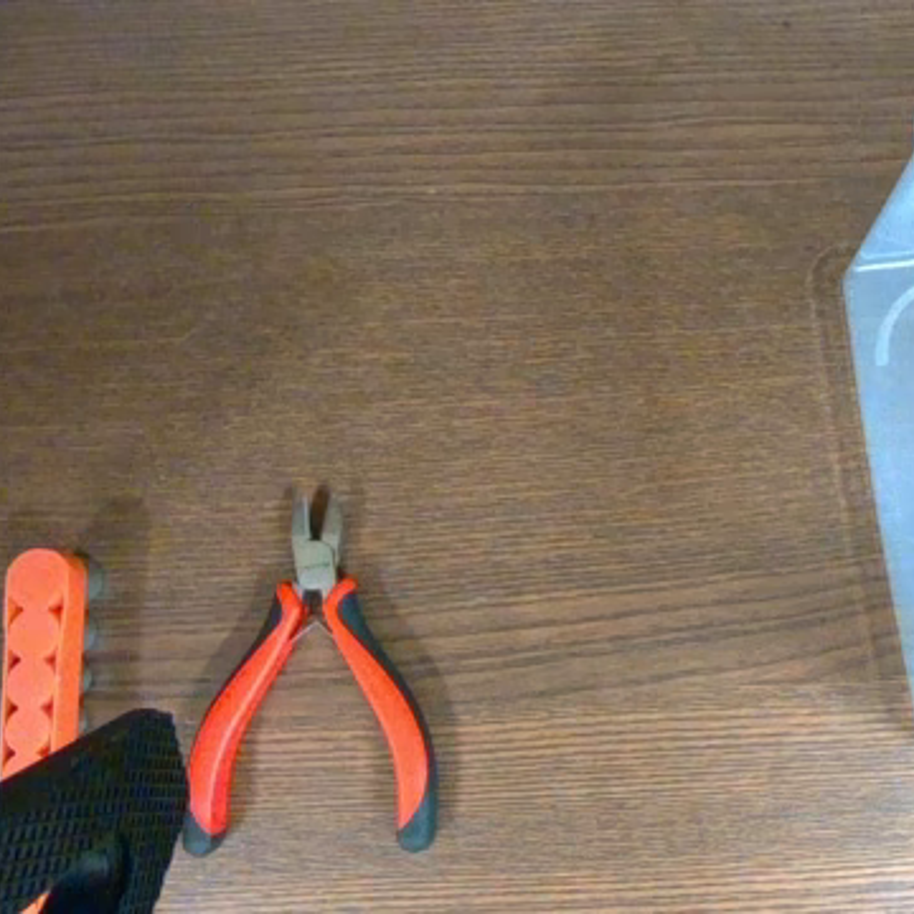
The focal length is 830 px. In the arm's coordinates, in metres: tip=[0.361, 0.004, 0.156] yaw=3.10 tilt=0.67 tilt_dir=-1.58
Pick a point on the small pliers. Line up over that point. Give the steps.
Small pliers: pixel (318, 587)
Where the gripper would land: (589, 680)
Error right in the picture ≈ -0.084 m
Error up in the picture ≈ 0.027 m
Picture right, in the arm's axes = (cos(yaw), sin(yaw)) = (cos(3.10), sin(3.10)) = (-0.999, 0.042)
Picture up, in the arm's axes = (-sin(yaw), cos(yaw)) = (-0.042, -0.999)
Move = error right × picture right + error up × picture up = -0.084 × (-0.999, 0.042) + 0.027 × (-0.042, -0.999) = (0.083, -0.031) m
Goal = tip + move = (0.361, 0.004) + (0.083, -0.031) = (0.444, -0.027) m
Length of the move = √(0.083² + (-0.031)²) = 0.089 m
Lined up to begin with (within 0.02 m)? 0.089 ≥ 0.02, so no
